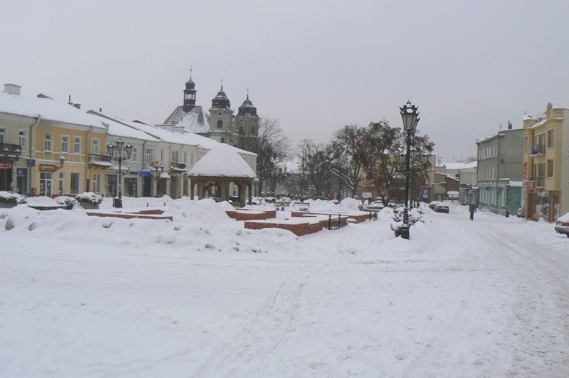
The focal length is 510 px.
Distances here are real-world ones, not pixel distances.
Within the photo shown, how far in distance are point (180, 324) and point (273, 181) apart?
66.2m

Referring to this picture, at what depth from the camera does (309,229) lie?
18.8 m

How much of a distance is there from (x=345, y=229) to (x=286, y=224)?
17.4ft

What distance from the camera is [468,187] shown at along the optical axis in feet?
249

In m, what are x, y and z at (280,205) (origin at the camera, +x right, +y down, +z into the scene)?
(-0.32, 1.35, 40.53)

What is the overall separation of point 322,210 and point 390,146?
1720cm

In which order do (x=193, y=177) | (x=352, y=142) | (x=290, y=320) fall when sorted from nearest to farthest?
(x=290, y=320) → (x=193, y=177) → (x=352, y=142)

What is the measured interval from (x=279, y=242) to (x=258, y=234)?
2.31 feet

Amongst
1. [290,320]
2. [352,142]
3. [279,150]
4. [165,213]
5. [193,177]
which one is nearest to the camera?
[290,320]

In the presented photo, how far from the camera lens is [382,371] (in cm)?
548

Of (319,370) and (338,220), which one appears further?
(338,220)

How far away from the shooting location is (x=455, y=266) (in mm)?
13000

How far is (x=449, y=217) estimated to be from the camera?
43250 mm

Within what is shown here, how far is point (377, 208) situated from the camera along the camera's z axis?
43.4m

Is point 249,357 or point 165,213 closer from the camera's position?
point 249,357

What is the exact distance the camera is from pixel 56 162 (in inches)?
1449

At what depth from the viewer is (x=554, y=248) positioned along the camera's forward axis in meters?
19.1

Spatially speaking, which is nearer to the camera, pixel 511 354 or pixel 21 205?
pixel 511 354

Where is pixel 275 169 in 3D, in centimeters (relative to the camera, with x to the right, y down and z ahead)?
(-123, -264, 7106)

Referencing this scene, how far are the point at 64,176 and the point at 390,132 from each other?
90.7 feet

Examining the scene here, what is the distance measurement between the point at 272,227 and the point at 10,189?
22703 mm

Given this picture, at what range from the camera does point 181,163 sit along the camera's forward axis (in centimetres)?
5309

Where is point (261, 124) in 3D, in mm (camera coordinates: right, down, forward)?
(-3383, -9453, 74875)
